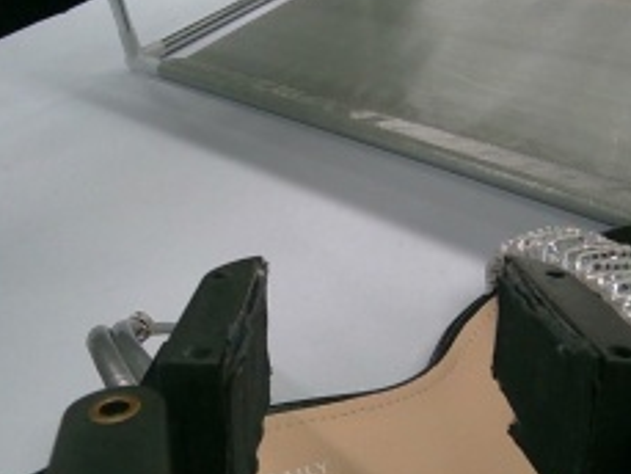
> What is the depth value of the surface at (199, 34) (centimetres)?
around 45.0cm
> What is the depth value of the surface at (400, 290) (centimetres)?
around 24.0cm
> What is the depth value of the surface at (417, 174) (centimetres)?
around 29.5cm
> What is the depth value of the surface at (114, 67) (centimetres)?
around 43.3cm
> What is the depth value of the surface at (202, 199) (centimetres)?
around 30.3cm
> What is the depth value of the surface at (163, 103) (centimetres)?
around 38.5cm
